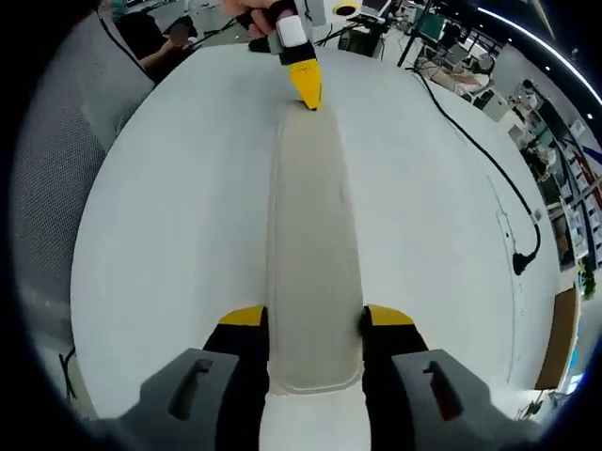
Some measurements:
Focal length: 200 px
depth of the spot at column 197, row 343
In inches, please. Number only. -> 4.0
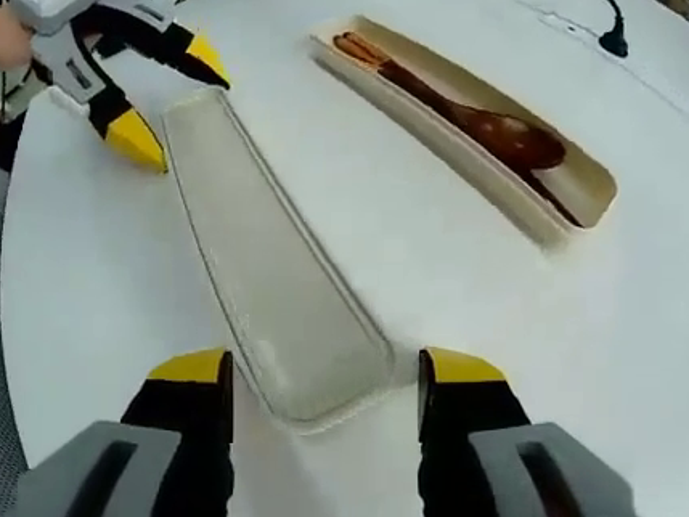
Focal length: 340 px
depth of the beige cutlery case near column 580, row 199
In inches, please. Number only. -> 5.2
